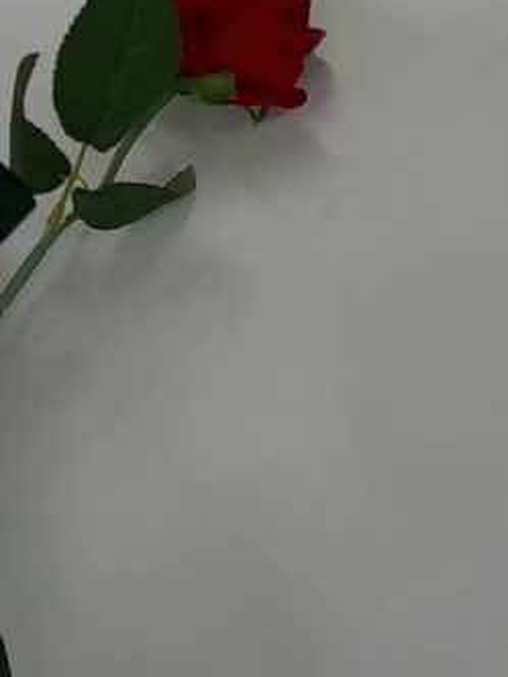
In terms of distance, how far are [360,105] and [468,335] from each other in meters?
0.119

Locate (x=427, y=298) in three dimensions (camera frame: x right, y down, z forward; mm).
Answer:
(60, -14, 273)

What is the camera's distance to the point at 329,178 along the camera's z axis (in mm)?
312

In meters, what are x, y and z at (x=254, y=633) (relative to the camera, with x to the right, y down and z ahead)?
(0.001, 0.085, 0.242)

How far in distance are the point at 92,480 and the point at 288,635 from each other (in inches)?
3.45

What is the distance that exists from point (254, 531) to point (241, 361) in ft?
0.196

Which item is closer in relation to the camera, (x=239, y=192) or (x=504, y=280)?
(x=504, y=280)

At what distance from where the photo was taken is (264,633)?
241mm

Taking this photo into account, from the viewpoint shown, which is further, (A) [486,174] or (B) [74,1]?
(B) [74,1]

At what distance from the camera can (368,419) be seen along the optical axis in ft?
0.855

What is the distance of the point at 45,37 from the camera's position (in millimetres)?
424

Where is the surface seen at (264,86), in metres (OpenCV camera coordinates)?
(0.004, -0.100, 0.310)

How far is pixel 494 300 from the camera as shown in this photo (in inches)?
10.36

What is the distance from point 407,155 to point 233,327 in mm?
95

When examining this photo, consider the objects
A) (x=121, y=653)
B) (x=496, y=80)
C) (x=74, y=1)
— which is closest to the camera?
(x=121, y=653)

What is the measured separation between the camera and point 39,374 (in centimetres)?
31.5

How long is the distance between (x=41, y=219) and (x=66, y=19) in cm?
13.9

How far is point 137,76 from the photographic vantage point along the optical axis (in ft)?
0.908

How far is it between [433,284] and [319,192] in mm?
64

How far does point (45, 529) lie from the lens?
11.12 inches

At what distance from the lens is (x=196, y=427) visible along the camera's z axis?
0.921ft

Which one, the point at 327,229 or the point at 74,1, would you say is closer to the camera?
the point at 327,229

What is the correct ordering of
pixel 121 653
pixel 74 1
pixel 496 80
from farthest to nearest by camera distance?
pixel 74 1
pixel 496 80
pixel 121 653
